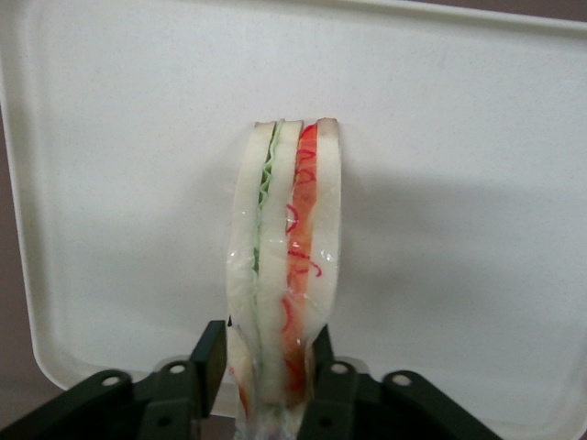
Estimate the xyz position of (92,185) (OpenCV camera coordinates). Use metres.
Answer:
(-0.123, -0.024, 0.214)

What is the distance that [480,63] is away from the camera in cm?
18.2

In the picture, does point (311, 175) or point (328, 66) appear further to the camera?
point (328, 66)

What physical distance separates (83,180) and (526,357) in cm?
30.3

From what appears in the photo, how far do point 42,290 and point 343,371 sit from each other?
22.3 centimetres

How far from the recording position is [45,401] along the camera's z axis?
0.271 meters

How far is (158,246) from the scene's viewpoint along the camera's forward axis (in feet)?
0.735

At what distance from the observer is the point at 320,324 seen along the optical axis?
0.139 m

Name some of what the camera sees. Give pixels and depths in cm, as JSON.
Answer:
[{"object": "tray", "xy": [477, 137], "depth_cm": 19.3}, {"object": "sandwich", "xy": [284, 265], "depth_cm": 14.2}]

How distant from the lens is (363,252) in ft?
0.713

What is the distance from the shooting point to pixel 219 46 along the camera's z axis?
187mm

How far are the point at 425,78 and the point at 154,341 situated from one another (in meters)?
0.237

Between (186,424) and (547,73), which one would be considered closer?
(186,424)

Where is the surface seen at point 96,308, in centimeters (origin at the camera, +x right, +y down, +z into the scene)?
(-13.6, 5.7, 24.1)

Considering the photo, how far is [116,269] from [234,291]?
0.416ft

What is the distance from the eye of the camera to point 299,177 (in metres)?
0.157

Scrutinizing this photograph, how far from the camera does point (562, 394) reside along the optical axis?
24.0 cm

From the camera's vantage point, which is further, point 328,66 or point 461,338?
point 461,338
